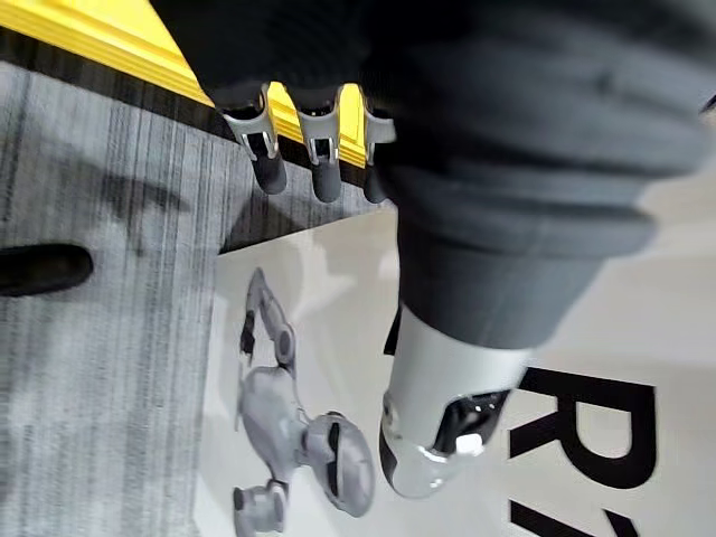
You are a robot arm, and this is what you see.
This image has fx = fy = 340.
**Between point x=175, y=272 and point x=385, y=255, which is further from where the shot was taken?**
point x=175, y=272

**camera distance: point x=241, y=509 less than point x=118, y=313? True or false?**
true

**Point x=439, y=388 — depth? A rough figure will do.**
approximately 89 millimeters

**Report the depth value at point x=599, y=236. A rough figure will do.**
approximately 63 millimeters

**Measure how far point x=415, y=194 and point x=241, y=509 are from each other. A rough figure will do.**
approximately 486 millimeters

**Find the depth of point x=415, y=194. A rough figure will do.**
approximately 64 millimeters

